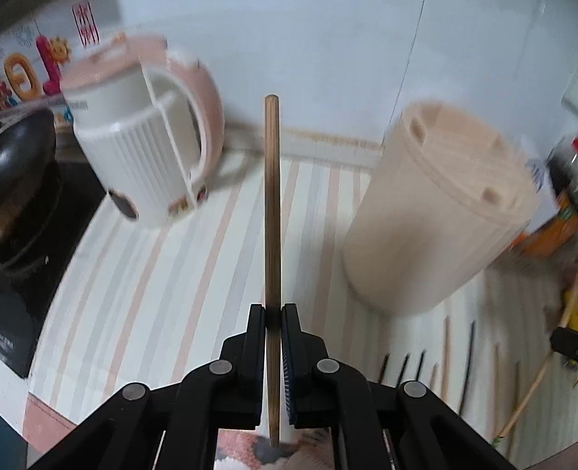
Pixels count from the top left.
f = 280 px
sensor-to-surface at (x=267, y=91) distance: 36.3 centimetres
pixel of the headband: can't see any headband
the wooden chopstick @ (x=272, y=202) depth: 12.8 centimetres
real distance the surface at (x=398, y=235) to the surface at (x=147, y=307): 29.3 centimetres
